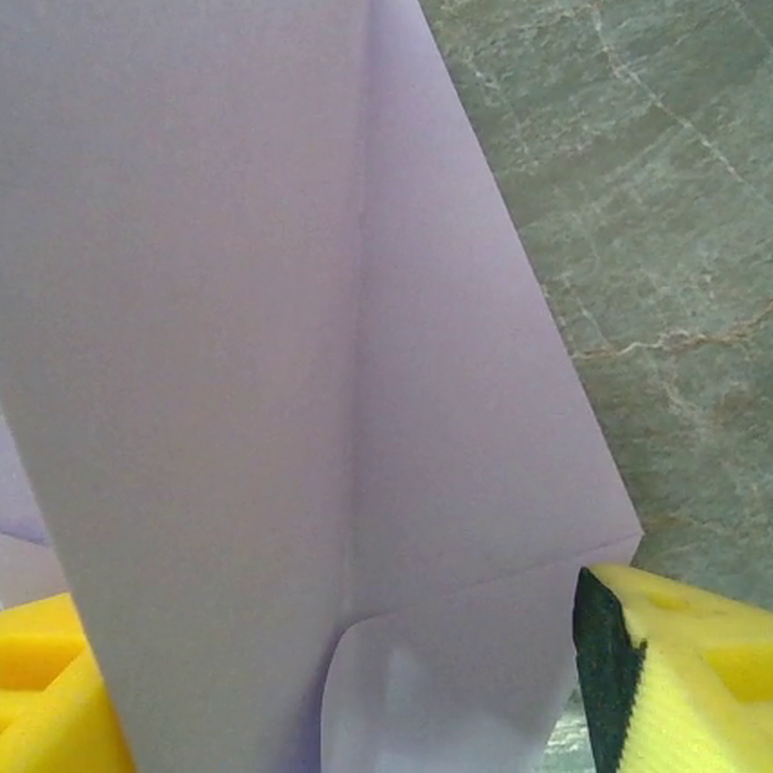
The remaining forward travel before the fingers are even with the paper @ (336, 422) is 2.5 centimeters.
